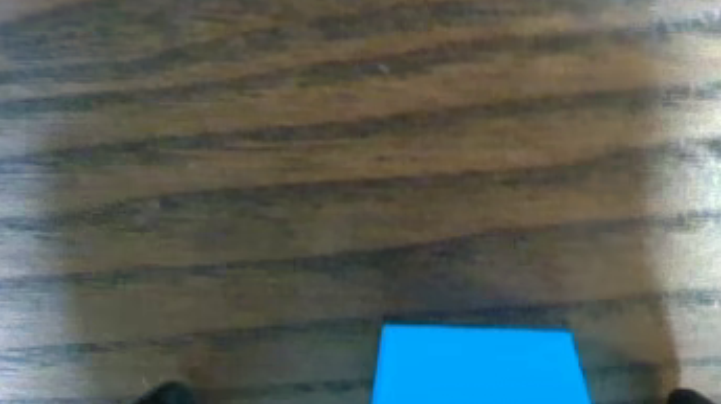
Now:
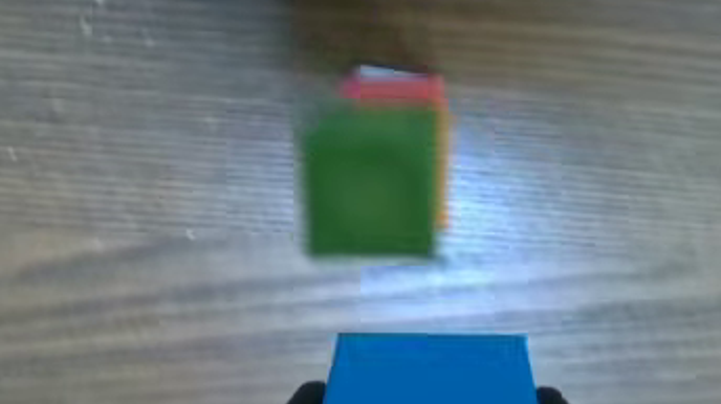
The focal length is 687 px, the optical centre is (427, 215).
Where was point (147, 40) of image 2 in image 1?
out of view
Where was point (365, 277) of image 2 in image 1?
out of view
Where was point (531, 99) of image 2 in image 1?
out of view
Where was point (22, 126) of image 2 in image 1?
out of view
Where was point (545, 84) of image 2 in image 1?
out of view
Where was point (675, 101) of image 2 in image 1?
out of view
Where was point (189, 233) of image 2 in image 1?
out of view
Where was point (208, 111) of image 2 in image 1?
out of view
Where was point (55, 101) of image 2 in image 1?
out of view
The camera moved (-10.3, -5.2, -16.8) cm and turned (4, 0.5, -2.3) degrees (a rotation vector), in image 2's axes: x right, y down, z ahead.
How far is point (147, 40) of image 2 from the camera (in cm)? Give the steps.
Same point in image 1: out of view, so can't triangulate
Depth by eye ≈ 21.7 cm
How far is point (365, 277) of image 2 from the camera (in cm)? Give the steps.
Same point in image 1: out of view, so can't triangulate
Depth by eye ≈ 24.3 cm
